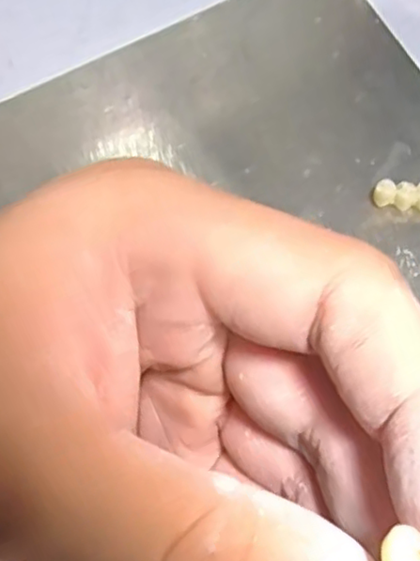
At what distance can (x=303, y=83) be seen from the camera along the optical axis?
24.3cm

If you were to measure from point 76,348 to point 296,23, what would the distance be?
0.628 feet

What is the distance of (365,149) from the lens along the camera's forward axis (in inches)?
9.11

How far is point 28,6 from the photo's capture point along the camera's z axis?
28.6 cm

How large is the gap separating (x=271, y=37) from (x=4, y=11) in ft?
0.356

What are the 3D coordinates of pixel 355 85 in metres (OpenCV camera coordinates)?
(0.054, -0.069, 0.244)

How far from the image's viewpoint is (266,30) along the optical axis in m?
0.256

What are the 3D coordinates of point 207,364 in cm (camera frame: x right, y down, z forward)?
(0.0, 1.6, 11.9)

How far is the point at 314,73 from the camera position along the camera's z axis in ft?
0.806

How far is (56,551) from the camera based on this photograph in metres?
0.089

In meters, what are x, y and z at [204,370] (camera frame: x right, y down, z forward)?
(-0.001, 0.017, 0.120)

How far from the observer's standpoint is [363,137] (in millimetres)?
233

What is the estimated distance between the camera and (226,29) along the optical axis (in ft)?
0.851

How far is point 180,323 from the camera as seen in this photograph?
0.109m
